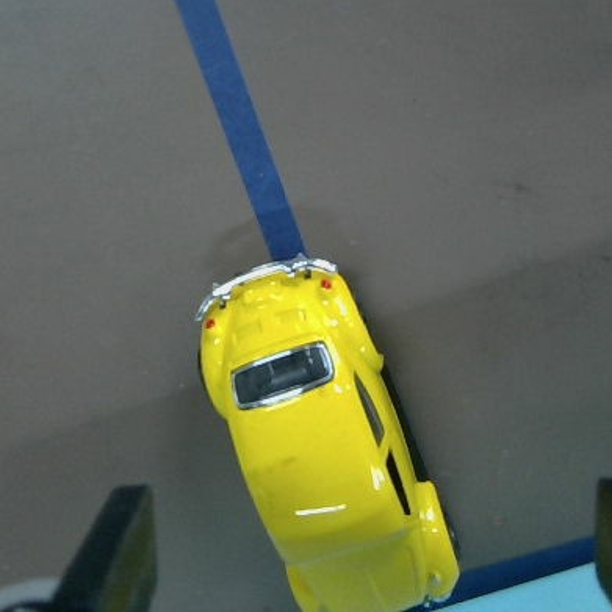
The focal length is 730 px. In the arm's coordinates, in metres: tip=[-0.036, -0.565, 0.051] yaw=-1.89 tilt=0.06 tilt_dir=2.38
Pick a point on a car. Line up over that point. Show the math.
Car: pixel (321, 448)
Going straight down, the gripper lands at: (366, 455)
Gap right in the image ~ -0.011 m
Gap up in the image ~ 0.003 m
Image right, in the arm's axes = (cos(yaw), sin(yaw)) = (cos(-1.89), sin(-1.89)) = (-0.314, -0.949)
Image up, in the arm's axes = (-sin(yaw), cos(yaw)) = (0.949, -0.314)
Move = gap right * image right + gap up * image up = -0.011 * (-0.314, -0.949) + 0.003 * (0.949, -0.314) = (0.006, 0.009) m
New position = tip + move = (-0.036, -0.565) + (0.006, 0.009) = (-0.030, -0.556) m
Distance to move = sqrt(0.006**2 + 0.009**2) = 0.011 m
Lined up already (within 0.02 m)? 0.011 < 0.02, so yes
